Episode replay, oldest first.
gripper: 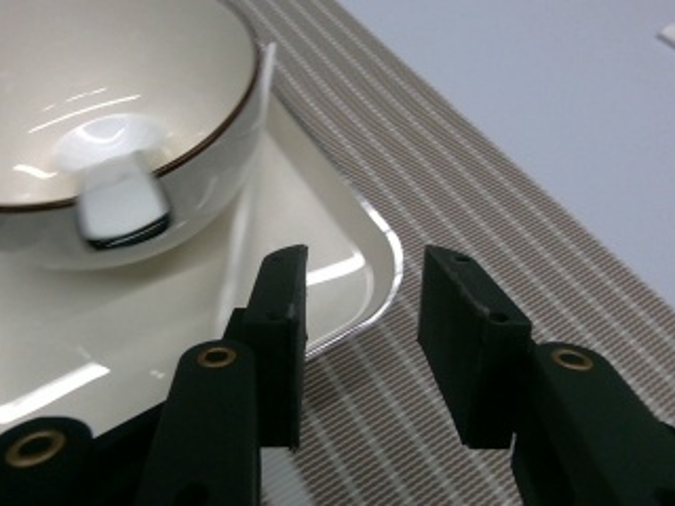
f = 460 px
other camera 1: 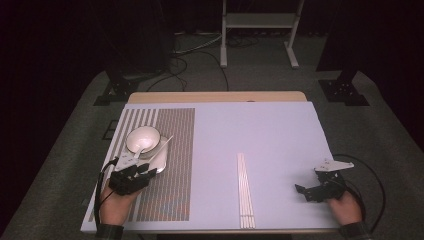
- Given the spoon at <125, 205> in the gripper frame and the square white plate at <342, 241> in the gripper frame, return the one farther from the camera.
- the square white plate
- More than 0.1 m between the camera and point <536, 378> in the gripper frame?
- no
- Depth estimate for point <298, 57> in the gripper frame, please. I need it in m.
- 0.256 m
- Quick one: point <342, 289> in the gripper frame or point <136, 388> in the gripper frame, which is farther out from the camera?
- point <342, 289> in the gripper frame
